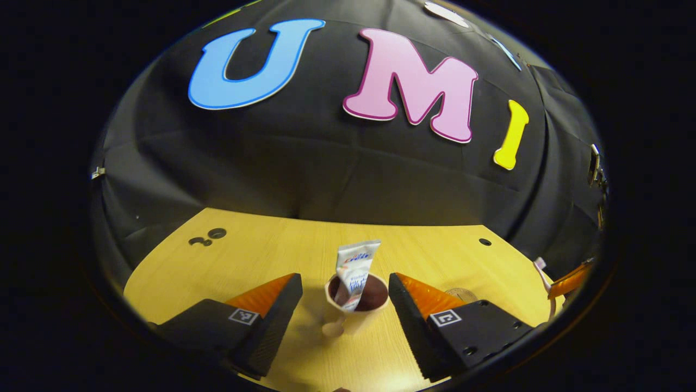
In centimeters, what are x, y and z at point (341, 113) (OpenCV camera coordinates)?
(-1.3, -21.3, 33.3)

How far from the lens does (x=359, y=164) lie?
414 mm

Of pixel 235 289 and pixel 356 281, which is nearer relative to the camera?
pixel 356 281

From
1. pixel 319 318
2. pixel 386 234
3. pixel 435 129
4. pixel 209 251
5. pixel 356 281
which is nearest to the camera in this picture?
pixel 356 281

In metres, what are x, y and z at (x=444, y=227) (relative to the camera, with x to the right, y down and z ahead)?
(0.352, 0.110, 0.560)

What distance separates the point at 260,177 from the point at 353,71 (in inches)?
14.23

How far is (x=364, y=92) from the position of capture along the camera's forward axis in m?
0.308

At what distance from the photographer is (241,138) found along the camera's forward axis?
0.331m

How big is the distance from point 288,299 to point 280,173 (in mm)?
360

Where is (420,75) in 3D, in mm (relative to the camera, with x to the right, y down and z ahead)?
(173, -337, 284)

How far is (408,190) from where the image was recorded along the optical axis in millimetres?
475

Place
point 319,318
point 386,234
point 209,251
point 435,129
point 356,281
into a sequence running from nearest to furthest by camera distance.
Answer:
point 356,281 → point 319,318 → point 209,251 → point 435,129 → point 386,234

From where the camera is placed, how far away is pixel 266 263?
11.79 inches

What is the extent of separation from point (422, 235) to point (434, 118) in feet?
1.253

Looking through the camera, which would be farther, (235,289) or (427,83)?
(427,83)

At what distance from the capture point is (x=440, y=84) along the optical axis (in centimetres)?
29.6

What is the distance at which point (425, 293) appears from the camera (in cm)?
10.0

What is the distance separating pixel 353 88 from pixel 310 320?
0.489m

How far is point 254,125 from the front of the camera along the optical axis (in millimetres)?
319

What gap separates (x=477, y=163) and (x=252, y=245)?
69.3 cm

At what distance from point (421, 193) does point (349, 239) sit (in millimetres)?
257

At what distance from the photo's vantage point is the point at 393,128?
36.5 cm

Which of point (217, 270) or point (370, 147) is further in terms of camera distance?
point (370, 147)
